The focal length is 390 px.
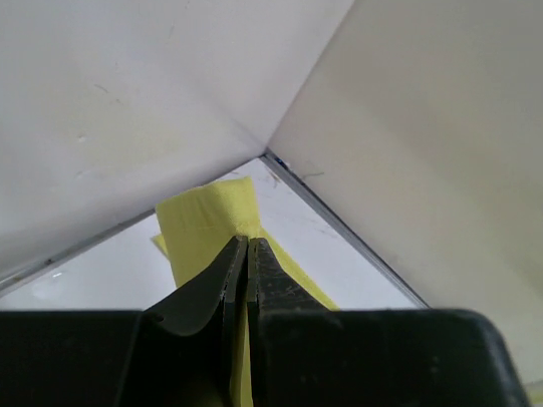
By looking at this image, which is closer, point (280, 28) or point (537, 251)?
point (280, 28)

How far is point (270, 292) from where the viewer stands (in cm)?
9.1

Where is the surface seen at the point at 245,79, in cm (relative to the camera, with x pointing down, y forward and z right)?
(-17.2, 54.2, -3.6)

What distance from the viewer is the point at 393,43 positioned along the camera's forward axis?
24.85 inches

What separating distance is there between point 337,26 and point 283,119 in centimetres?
20.7

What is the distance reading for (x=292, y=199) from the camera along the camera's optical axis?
0.78 meters

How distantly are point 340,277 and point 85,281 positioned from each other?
0.42 metres

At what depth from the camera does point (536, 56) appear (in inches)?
21.46

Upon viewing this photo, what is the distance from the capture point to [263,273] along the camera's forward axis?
0.10m

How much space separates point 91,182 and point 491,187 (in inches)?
23.61

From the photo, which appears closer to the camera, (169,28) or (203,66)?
(169,28)

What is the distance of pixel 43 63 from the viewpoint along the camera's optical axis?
280mm

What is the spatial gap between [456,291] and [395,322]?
0.81 metres

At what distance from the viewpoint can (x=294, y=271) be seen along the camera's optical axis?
65.2 cm

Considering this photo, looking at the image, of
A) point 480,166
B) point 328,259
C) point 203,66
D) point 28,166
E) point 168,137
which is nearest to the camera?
point 28,166

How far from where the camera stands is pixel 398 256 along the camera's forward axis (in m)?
0.78

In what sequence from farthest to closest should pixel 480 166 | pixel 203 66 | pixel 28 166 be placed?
1. pixel 480 166
2. pixel 203 66
3. pixel 28 166

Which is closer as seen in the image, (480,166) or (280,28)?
(280,28)

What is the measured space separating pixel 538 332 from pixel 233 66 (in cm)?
68.9

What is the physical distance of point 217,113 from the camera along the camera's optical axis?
1.828ft

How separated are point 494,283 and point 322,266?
0.31 meters

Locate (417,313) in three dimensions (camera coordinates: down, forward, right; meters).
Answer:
(0.010, 0.034, 0.013)

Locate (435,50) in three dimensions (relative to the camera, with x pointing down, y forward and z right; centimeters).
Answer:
(-23.6, 60.6, 25.2)
